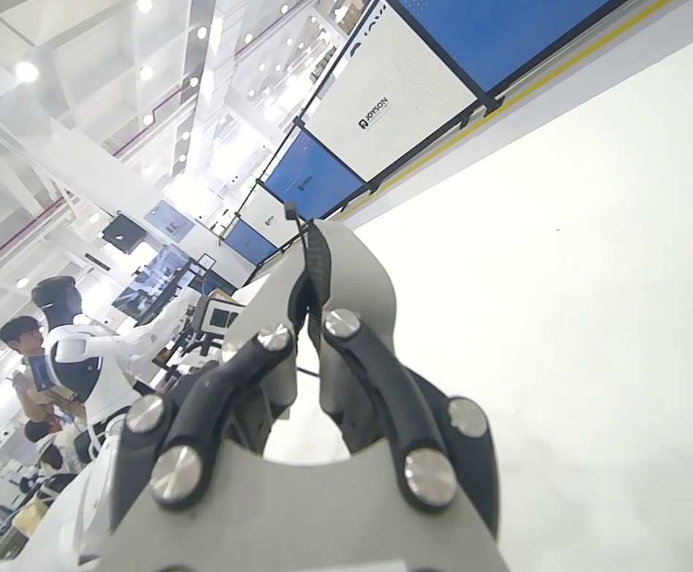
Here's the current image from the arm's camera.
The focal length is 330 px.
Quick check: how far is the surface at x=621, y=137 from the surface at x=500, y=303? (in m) Approx. 0.210 m
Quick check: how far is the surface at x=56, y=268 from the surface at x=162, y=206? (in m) Approx. 2.408 m
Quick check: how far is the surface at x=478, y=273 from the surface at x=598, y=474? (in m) Approx. 0.212 m
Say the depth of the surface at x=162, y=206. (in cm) Approx. 362.1 cm
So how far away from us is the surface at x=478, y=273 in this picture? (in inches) Approx. 14.9 in
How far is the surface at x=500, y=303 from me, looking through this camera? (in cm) Approx. 32.9 cm
